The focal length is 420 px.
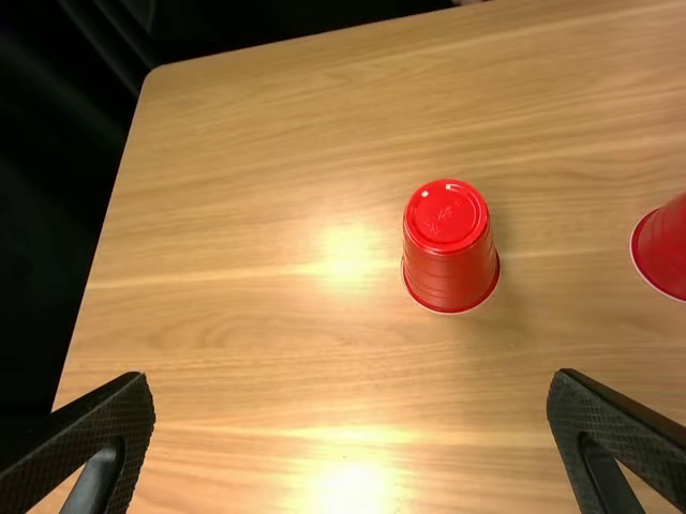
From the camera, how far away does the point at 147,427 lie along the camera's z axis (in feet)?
0.258

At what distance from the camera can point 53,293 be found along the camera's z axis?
0.670m

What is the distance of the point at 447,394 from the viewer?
1.215 feet

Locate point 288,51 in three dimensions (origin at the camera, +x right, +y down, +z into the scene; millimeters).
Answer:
(-80, -283, 581)

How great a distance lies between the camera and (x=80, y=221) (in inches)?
27.50

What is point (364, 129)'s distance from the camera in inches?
19.71

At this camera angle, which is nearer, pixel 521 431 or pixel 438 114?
pixel 521 431

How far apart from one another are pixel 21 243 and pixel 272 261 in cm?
42.9

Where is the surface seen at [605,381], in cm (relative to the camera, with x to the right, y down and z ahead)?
(21.5, 10.5, 34.5)

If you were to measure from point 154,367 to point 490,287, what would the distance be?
35.8cm

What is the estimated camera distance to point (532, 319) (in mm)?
376

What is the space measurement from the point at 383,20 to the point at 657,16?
1.080 feet

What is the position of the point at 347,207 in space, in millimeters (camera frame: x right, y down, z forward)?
(1, -53, 466)

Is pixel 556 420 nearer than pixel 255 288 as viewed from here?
Yes

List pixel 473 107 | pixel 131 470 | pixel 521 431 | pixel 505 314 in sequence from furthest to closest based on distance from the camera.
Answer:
1. pixel 473 107
2. pixel 505 314
3. pixel 521 431
4. pixel 131 470

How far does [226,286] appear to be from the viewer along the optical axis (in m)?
0.465

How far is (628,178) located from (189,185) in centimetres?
49.3

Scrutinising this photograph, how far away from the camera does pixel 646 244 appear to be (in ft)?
1.183

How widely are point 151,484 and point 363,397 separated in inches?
8.86

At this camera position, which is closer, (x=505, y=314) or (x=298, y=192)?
(x=505, y=314)

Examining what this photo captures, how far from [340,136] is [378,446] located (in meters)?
0.342

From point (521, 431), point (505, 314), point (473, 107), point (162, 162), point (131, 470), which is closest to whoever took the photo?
point (131, 470)

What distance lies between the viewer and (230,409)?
41.2 cm
